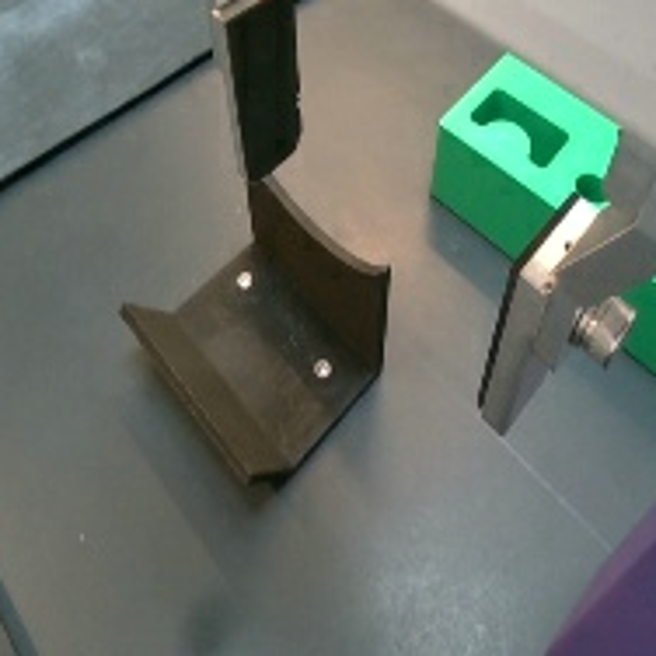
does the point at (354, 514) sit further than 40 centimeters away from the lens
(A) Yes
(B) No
B

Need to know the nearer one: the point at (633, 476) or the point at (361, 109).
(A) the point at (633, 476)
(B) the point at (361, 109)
A

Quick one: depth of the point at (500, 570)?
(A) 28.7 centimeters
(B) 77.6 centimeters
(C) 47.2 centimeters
A

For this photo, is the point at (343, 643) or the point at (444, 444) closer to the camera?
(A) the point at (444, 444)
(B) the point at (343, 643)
B

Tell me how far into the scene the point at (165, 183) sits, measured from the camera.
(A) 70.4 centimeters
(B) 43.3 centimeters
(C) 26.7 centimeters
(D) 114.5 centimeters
B

